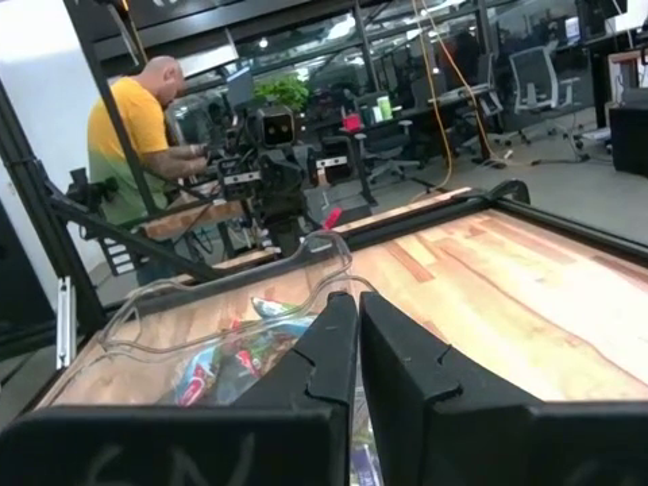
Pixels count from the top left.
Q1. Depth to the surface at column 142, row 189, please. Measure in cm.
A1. 185 centimetres

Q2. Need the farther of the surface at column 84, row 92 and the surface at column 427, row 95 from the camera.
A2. the surface at column 427, row 95

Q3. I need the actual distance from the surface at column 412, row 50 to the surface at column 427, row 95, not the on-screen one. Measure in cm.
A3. 52 centimetres

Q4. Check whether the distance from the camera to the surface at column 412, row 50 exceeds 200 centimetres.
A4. yep

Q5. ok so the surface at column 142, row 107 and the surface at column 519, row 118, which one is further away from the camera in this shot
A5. the surface at column 519, row 118

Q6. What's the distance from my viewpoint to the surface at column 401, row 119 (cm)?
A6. 465 centimetres

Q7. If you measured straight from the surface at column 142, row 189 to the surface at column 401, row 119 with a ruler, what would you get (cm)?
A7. 340 centimetres

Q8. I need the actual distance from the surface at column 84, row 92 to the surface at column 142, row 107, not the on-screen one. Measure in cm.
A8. 215 centimetres

